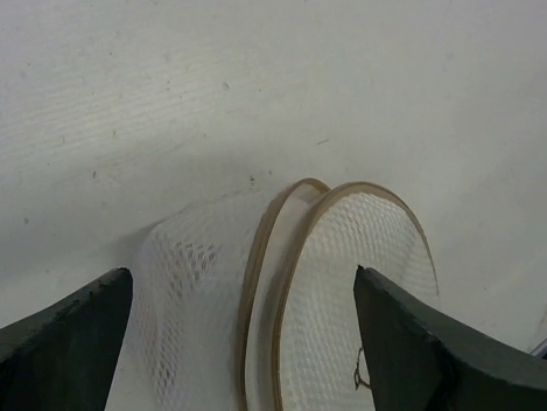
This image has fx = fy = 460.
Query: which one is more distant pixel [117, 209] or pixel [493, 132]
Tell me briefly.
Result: Of the pair pixel [117, 209] and pixel [493, 132], the one farther out is pixel [493, 132].
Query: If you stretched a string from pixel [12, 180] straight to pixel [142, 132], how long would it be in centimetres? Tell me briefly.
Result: The segment joining pixel [12, 180] and pixel [142, 132] has a length of 7.6 cm.
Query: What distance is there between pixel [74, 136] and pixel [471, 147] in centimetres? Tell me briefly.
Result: A string stretched from pixel [74, 136] to pixel [471, 147] would measure 32.2 cm.
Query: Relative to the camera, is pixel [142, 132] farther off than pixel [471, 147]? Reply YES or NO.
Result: NO
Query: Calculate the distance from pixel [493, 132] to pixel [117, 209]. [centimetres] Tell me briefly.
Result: distance from pixel [493, 132] to pixel [117, 209] is roughly 33.3 cm
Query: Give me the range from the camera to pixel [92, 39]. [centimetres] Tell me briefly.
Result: Pixel [92, 39] sits 26.1 cm from the camera.
